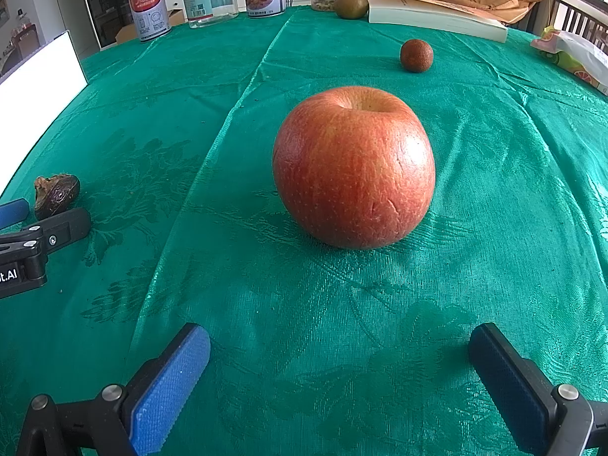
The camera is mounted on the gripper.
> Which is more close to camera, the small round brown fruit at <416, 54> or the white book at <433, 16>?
The small round brown fruit
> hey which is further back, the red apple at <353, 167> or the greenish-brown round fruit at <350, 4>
The greenish-brown round fruit
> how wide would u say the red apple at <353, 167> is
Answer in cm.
Around 6.0 centimetres
